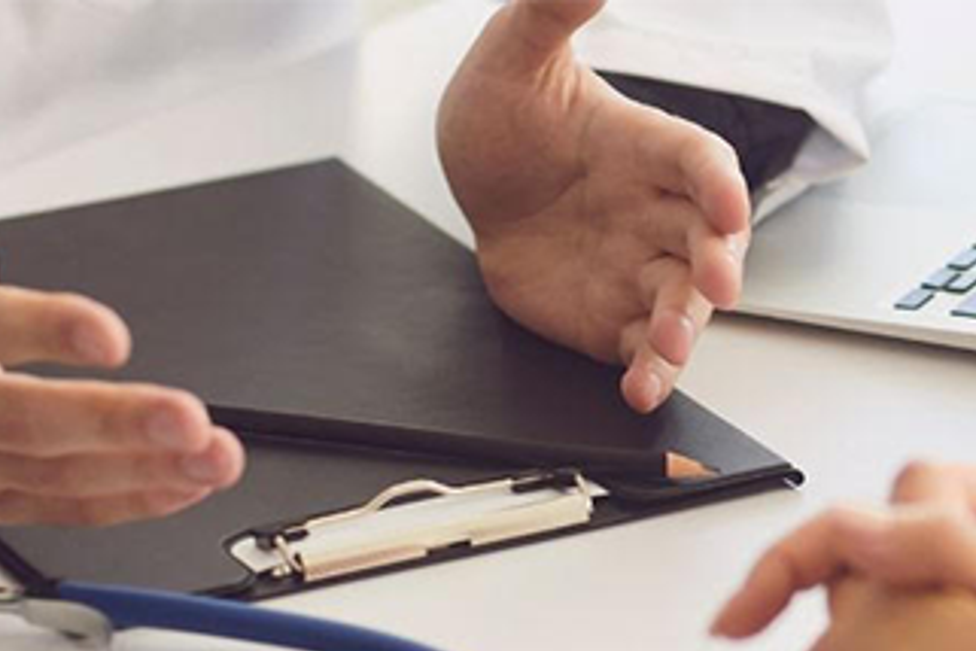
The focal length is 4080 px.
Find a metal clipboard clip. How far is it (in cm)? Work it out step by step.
Position in the image: (418, 524)
Opposite edges: (232, 555), (606, 491)
Span in pixels = sqrt((606 - 232)**2 + (555 - 491)**2) = 379 px
Real span ~ 10.7 cm
Depth = focal length * real span / span in pixels = 4080 * 10.7 / 379 = 115.2 cm
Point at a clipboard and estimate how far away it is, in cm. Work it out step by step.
Position in the image: (339, 384)
Opposite edges: (4, 281), (795, 482)
Span in pixels = sqrt((795 - 4)**2 + (482 - 281)**2) = 816 px
Real span ~ 24.9 cm
Depth = focal length * real span / span in pixels = 4080 * 24.9 / 816 = 124.5 cm
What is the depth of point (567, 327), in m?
1.268
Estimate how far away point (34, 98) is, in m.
1.592
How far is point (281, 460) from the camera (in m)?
1.185
